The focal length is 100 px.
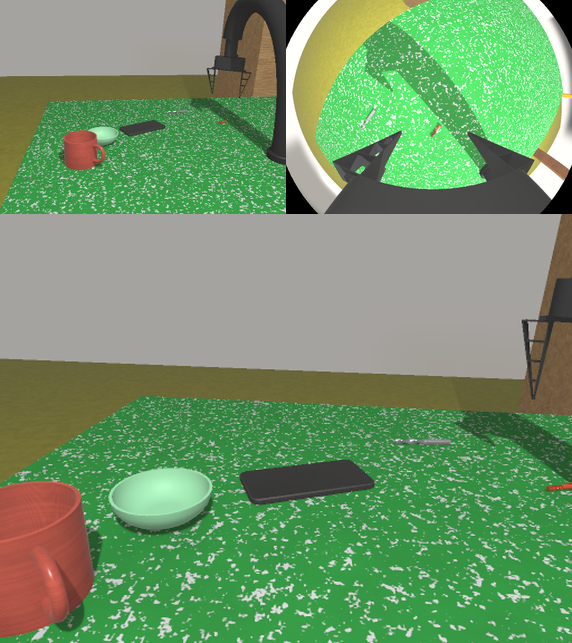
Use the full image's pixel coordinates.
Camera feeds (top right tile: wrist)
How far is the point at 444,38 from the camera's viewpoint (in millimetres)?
202

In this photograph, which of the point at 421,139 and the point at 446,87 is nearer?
the point at 446,87

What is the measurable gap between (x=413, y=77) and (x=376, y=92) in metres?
0.11

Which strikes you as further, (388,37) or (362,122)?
(362,122)

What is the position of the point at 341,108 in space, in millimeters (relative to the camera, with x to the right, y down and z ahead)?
(-299, 4, 233)

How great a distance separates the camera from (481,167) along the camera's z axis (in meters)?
0.27

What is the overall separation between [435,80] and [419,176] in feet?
1.03

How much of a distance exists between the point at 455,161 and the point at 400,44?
1.219 ft

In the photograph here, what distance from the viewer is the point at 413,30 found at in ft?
0.65

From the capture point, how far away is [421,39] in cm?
20.3

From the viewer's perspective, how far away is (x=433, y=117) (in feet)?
0.77

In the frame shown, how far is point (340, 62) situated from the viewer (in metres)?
0.91

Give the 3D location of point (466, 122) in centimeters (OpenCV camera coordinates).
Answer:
(10.0, 4.1, 23.8)

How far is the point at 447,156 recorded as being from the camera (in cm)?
25.6

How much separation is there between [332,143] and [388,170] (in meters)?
0.31

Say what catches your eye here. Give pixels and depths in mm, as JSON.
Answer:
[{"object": "bolt", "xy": [436, 130], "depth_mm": 234}]

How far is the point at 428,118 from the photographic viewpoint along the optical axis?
236mm

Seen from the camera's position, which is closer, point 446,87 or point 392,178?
point 446,87
